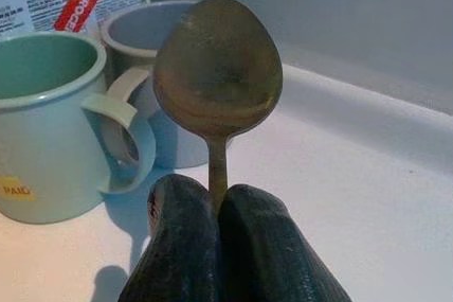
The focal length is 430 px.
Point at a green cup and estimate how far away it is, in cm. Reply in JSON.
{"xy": [31, 98], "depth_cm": 19.1}
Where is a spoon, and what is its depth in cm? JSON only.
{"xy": [217, 82], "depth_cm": 13.8}
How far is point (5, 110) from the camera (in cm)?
19.1
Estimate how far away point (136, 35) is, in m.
0.272
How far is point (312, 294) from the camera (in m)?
0.061
